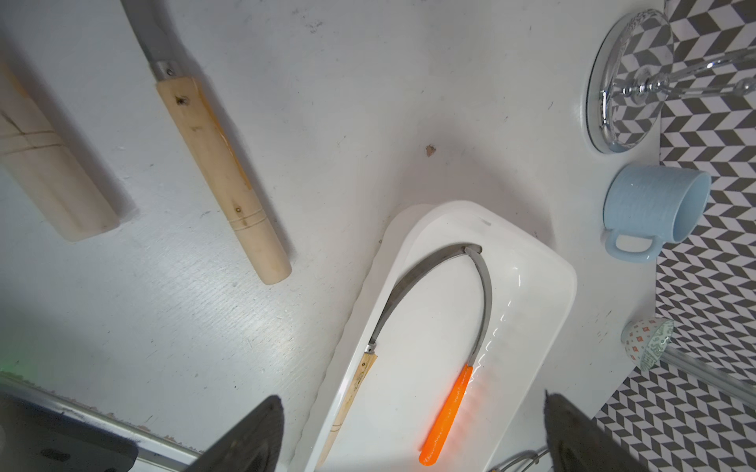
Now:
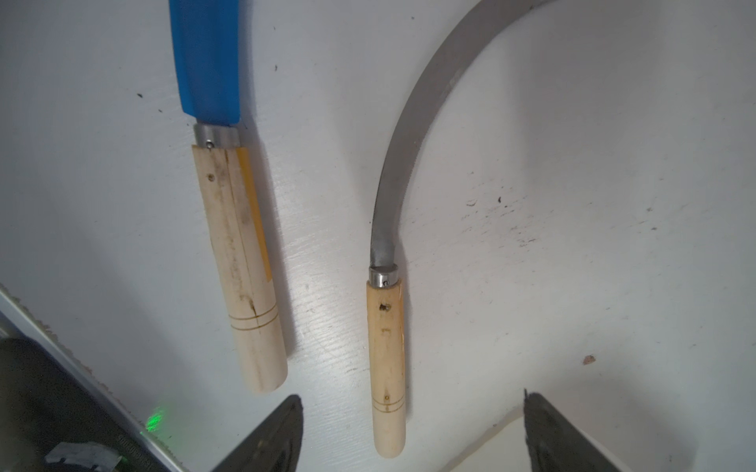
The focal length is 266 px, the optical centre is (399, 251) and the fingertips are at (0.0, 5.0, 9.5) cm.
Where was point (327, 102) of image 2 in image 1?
out of view
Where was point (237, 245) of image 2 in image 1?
out of view
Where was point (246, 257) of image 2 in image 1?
out of view
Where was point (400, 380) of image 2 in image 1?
[246, 191]
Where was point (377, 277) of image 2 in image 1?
[158, 67]
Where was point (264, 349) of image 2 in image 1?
[59, 178]
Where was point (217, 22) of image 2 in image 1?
out of view
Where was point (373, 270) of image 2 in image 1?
[153, 63]
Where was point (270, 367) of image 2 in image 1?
[80, 200]
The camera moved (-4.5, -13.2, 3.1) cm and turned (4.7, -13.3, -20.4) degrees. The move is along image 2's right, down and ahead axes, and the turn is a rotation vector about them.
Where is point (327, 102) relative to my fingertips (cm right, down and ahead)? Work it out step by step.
In image 1: out of view, so can't triangulate
Estimated depth ≈ 13.3 cm
Right of the camera ≈ -3.6 cm
Down from the camera ≈ -7.0 cm
Offset = (right, down, depth) - fingertips = (-3.6, -7.0, 13.3) - (0.0, 5.0, 9.5) = (-3.6, -12.0, 3.8) cm
Would closing now pinch that exact spot? no
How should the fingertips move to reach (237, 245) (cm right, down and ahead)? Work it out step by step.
In image 1: out of view, so can't triangulate
Estimated depth ≈ 13.0 cm
Right of the camera = (x - centre x) * depth / focal length = (237 - 399) * 13.0 / 266 = -7.9 cm
Down from the camera = (y - centre y) * depth / focal length = (245 - 251) * 13.0 / 266 = -0.3 cm
Offset = (right, down, depth) - fingertips = (-7.9, -0.3, 13.0) - (0.0, 5.0, 9.5) = (-7.9, -5.3, 3.5) cm
Would closing now pinch that exact spot? no
